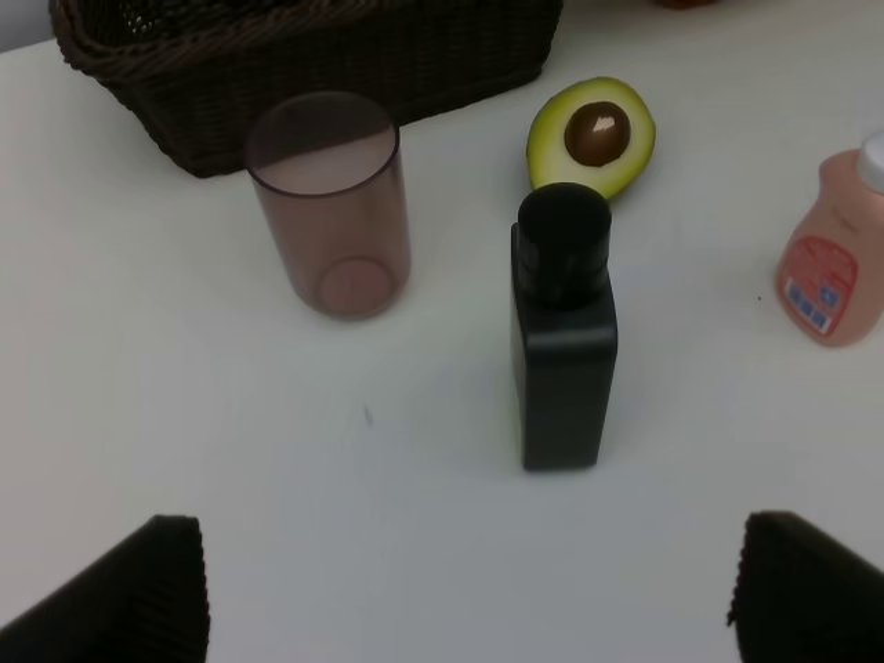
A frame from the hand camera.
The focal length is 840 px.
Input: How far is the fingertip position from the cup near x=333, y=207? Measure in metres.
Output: 0.245 m.
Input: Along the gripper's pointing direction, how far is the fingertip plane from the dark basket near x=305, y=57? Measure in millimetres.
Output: 368 mm.
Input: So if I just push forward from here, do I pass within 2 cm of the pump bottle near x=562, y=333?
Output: No.
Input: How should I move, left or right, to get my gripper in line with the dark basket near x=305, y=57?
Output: Left.
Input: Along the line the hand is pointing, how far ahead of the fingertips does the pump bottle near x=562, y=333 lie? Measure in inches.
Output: 6.6 in.
